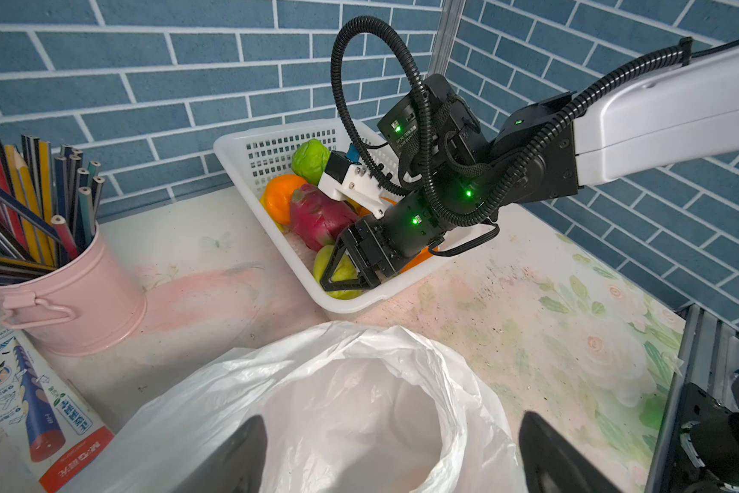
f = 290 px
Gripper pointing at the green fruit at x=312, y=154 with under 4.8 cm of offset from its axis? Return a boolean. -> false
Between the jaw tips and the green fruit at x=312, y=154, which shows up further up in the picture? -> the green fruit at x=312, y=154
